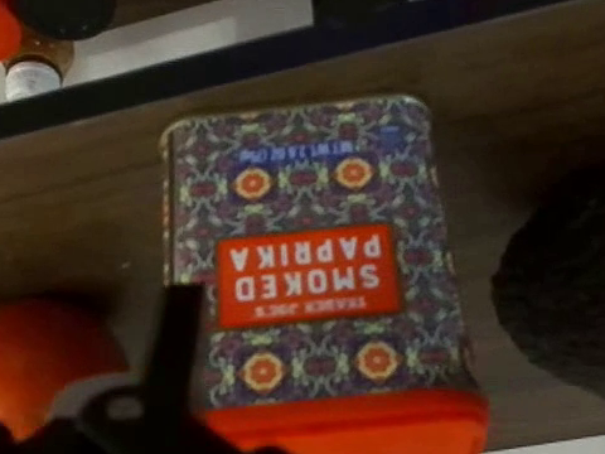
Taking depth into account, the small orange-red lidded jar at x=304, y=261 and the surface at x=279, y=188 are 2.0 cm apart.
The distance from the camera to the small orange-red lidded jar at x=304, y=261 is 20.5 cm.
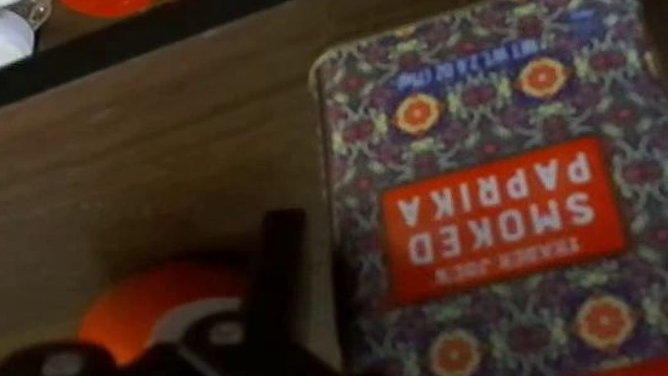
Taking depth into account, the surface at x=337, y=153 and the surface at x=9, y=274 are 12.4 cm apart.
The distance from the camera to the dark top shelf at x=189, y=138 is 20.7 cm.
